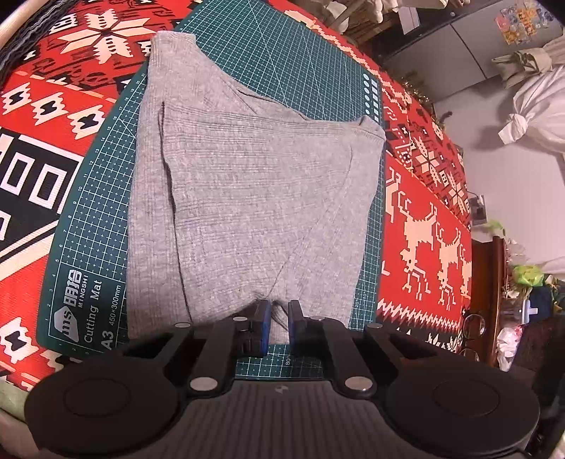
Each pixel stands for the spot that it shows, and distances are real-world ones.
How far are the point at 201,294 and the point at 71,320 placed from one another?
0.308 ft

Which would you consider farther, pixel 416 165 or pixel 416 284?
pixel 416 165

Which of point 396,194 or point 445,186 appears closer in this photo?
point 396,194

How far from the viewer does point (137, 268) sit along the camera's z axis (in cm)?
14.4

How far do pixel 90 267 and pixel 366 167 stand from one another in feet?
0.86

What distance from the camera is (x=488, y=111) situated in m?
1.15

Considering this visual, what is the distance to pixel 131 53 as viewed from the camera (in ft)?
0.52

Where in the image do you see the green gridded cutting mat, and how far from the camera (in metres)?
[88, 247], 0.139 metres

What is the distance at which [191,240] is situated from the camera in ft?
0.52

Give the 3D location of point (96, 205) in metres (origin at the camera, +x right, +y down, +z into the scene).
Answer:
(-0.125, -0.028, 0.144)

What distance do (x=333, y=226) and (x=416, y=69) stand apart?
1.78m

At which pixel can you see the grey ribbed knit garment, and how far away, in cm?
(247,197), 18.7 cm

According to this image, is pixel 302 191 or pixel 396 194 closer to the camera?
pixel 302 191

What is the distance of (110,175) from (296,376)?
0.717 ft

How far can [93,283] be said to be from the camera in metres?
0.14

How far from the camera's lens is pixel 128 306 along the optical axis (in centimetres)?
14.0

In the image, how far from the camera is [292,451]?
0.04 m

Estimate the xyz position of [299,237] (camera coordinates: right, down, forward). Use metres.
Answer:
(0.014, -0.007, 0.203)

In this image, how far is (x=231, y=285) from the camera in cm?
16.9
